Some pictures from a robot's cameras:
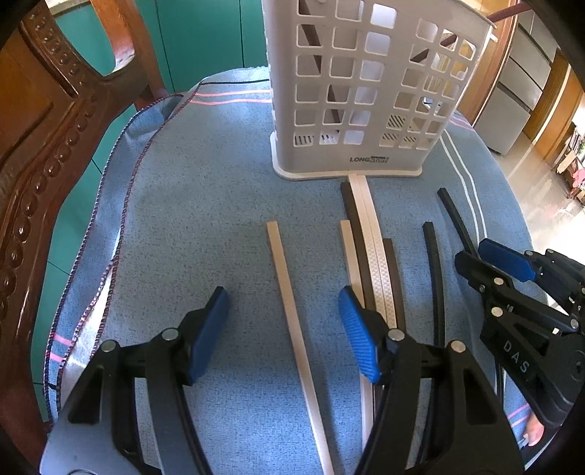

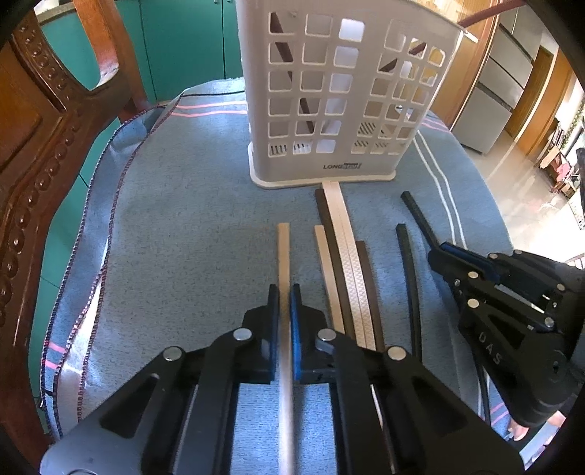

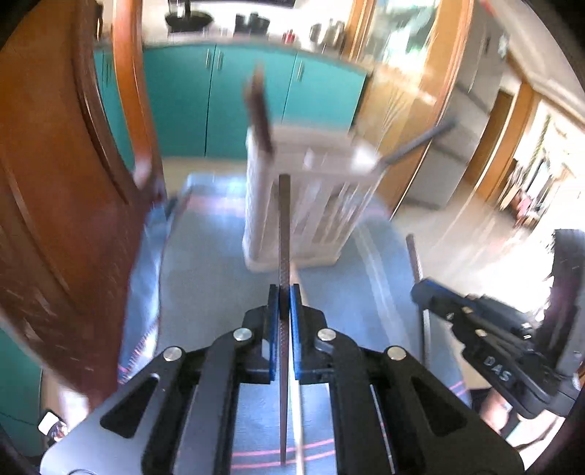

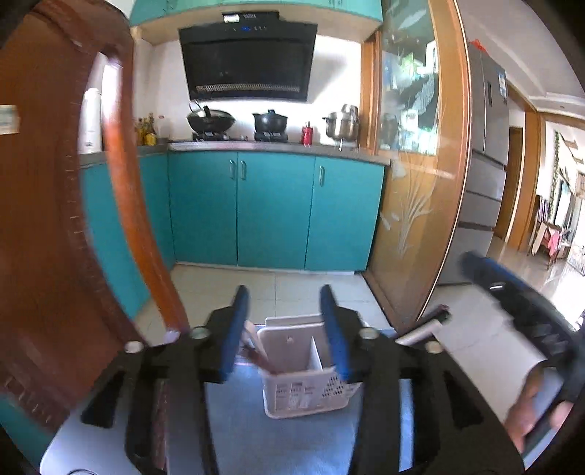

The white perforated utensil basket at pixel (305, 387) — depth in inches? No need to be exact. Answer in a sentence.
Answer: Its depth is about 9 inches.
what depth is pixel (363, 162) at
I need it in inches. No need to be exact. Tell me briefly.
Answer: Close to 47 inches.
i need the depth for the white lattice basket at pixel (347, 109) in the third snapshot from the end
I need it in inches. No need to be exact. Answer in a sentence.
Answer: I'd say 5 inches.
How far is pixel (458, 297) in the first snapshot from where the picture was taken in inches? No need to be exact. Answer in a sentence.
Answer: That's 5 inches.
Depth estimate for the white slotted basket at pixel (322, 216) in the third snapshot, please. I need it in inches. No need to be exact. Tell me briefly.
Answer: About 10 inches from the camera.
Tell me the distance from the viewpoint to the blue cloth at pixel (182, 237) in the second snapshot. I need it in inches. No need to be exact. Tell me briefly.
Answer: 6 inches, roughly.
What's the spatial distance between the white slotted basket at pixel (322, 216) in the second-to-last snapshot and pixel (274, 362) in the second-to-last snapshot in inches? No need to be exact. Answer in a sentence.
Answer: The distance is about 8 inches.
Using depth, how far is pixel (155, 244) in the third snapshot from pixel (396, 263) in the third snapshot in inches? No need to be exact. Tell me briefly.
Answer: 14 inches or so.
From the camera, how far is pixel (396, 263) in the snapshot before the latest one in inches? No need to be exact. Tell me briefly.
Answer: Estimated at 13 inches.
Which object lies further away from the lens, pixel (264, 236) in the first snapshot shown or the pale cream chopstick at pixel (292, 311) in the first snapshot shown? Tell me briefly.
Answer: Probably pixel (264, 236) in the first snapshot shown.
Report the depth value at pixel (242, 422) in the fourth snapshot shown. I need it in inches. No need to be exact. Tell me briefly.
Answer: Approximately 10 inches.
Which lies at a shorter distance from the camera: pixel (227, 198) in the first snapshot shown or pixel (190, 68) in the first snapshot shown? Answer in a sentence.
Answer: Pixel (227, 198) in the first snapshot shown is nearer.
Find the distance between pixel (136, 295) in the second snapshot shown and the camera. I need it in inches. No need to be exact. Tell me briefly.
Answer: 5 inches or so.
